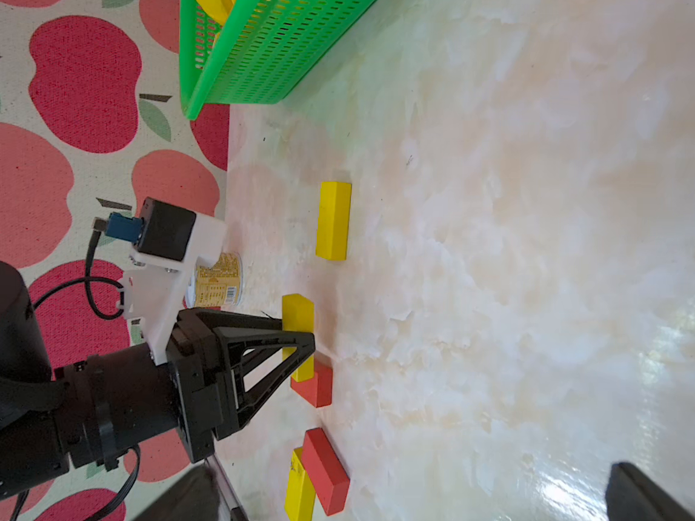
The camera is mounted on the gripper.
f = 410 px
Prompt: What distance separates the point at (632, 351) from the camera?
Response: 14.3 centimetres.

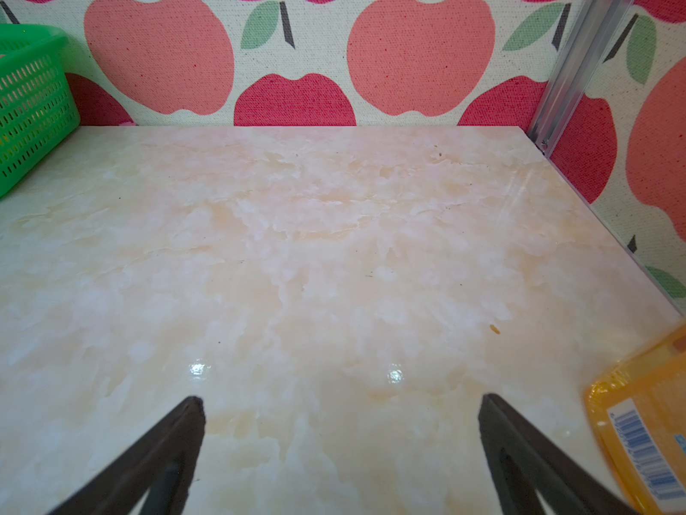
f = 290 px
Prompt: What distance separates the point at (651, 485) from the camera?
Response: 13.6 centimetres.

